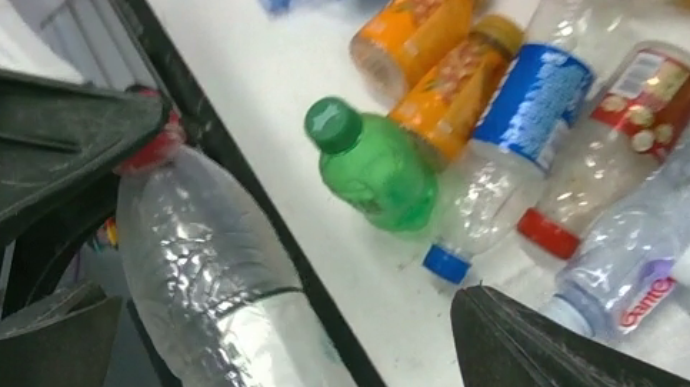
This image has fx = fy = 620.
Q: Which side of the gripper, left or right, faces toward the blue cap at (447, 266) in the camera image?
A: Right
Q: If the photo is cropped starting at the lower edge, would the blue cap at (447, 266) be removed before the small green bottle at (376, 173)?
A: Yes
Q: Suppose the gripper picks items starting from the bottom of the frame and working up. Which of the blue cap at (447, 266) or the small green bottle at (376, 173) does it pick second?
A: The small green bottle
